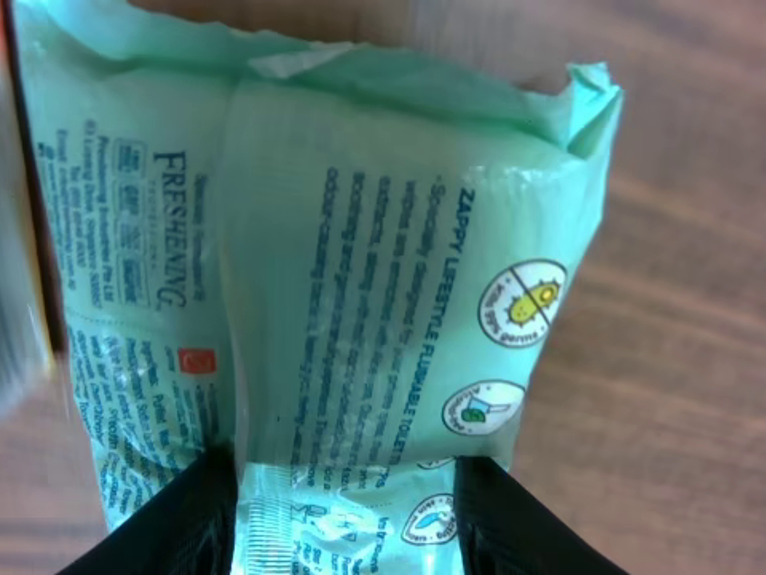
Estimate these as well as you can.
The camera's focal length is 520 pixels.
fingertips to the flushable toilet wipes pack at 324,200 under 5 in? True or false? True
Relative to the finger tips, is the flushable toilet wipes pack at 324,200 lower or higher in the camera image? Higher
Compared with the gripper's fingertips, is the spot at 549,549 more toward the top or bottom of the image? Bottom
